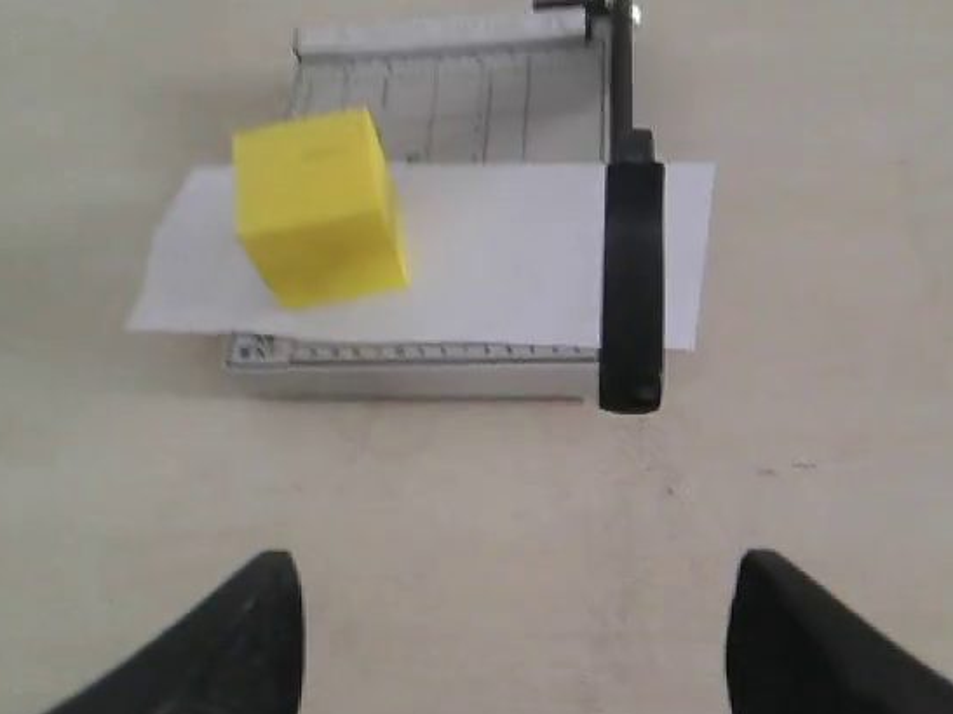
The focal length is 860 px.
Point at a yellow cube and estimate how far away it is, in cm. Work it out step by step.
Pixel: (317, 208)
Endpoints: (300, 119), (332, 302)
Size in the image = √((332 - 300)² + (302 - 119)²) = 186 px
Physical size ≈ 8.1 cm
Depth = focal length · physical size / size in the image = 860 · 8.1 / 186 = 37.5 cm
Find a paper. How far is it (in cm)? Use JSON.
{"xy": [502, 239], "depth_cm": 40.6}
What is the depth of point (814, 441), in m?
0.382
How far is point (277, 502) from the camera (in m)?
0.400
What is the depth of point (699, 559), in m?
0.365
